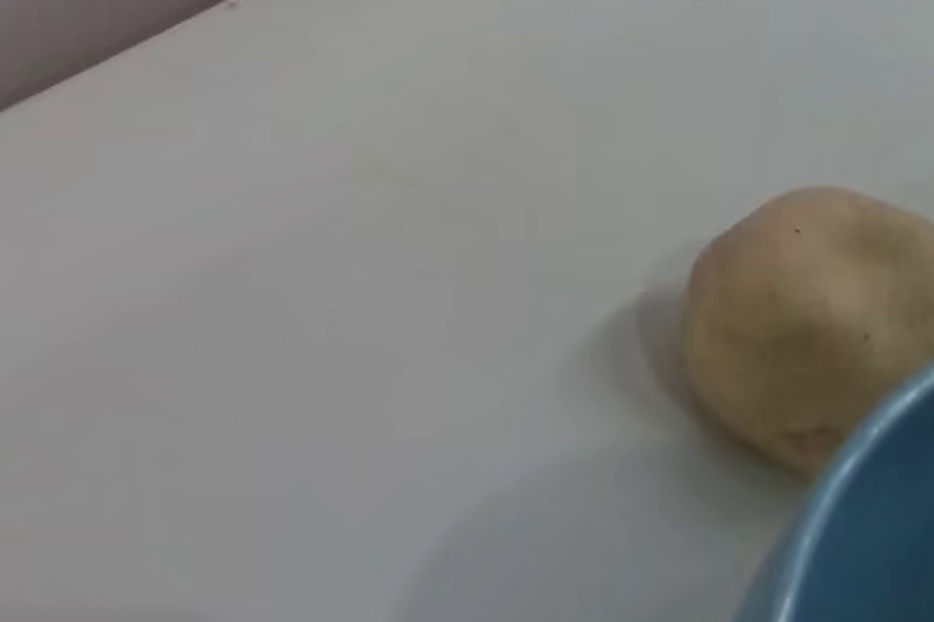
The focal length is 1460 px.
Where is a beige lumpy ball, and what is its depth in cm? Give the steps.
Position in the image: (839, 321)
Edges: (701, 410), (929, 223)
Size in the image = sqrt((929 - 701)**2 + (410 - 223)**2) = 295 px
Actual size ~ 6.1 cm
Distance from the camera = focal length * actual size / size in the image = 1460 * 6.1 / 295 = 30.2 cm
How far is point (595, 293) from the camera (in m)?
0.34
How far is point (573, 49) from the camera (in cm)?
40.2
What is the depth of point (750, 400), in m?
0.30
